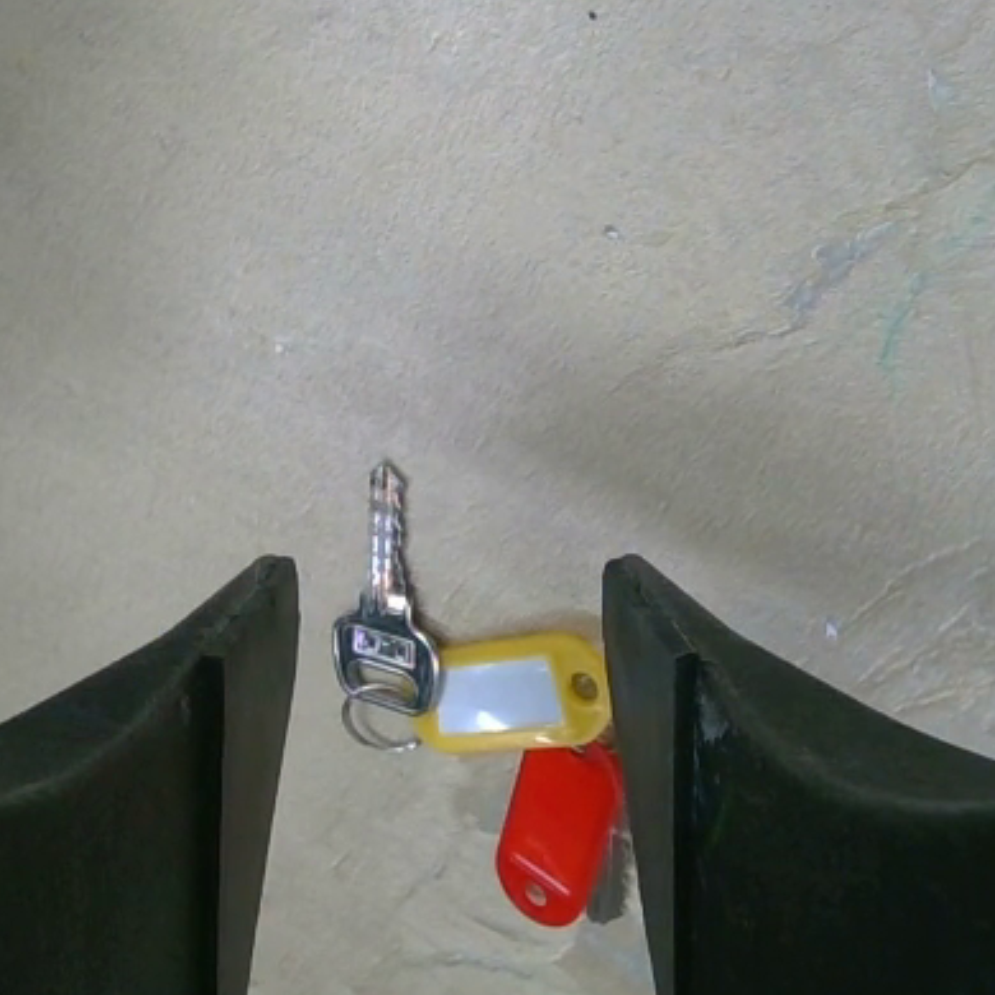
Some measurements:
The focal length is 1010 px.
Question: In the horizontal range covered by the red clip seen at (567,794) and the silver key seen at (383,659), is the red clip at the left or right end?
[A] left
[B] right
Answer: B

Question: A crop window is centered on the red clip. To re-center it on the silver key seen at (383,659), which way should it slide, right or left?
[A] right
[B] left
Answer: B

